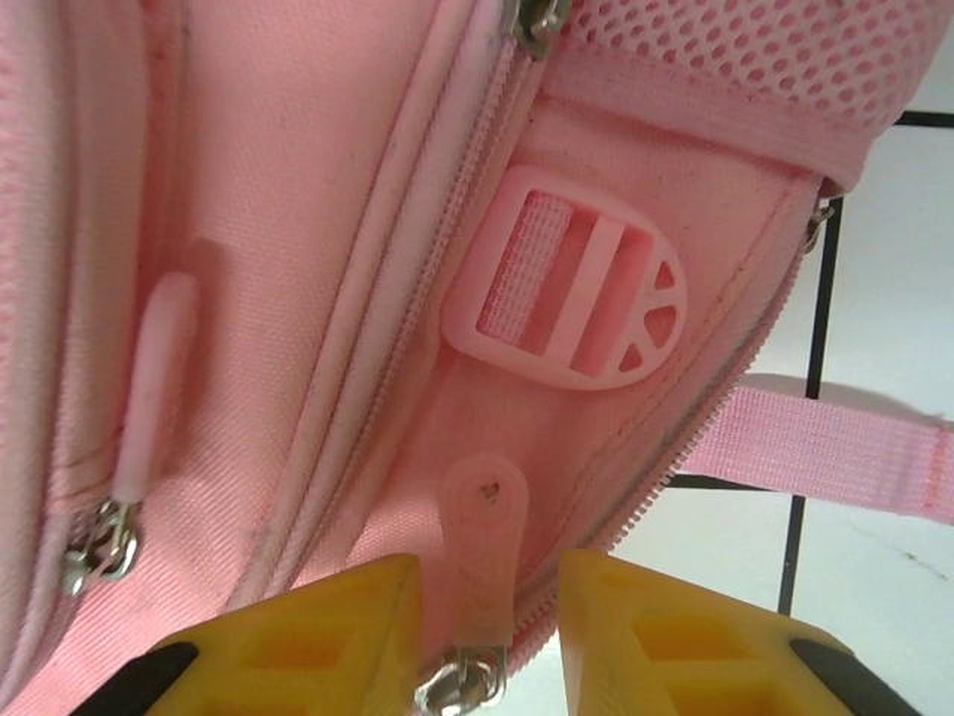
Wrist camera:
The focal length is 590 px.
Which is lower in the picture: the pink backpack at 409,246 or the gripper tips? the gripper tips
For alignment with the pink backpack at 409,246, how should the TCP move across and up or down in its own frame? 0.5 in to the left and 1.9 in up
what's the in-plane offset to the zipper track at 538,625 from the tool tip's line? 0.3 in to the right and 0.5 in down
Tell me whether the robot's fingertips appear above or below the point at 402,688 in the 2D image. above
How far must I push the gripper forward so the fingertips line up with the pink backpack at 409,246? 0.7 in
